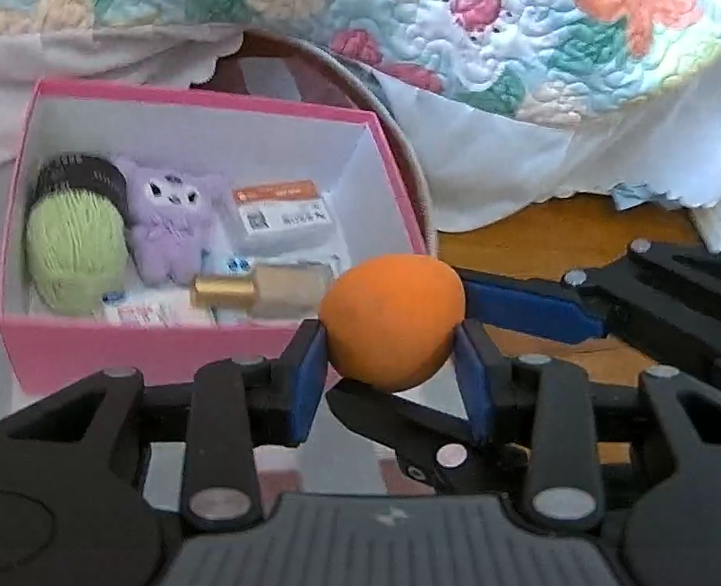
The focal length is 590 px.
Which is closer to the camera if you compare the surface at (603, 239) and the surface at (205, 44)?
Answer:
surface at (205, 44)
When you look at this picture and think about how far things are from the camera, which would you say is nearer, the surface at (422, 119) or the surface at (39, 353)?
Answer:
surface at (39, 353)
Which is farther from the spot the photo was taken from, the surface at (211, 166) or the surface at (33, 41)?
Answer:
surface at (211, 166)
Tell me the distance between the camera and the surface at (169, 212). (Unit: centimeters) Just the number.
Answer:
43.7
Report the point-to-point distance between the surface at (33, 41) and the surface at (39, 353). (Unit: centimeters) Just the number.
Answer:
25.4
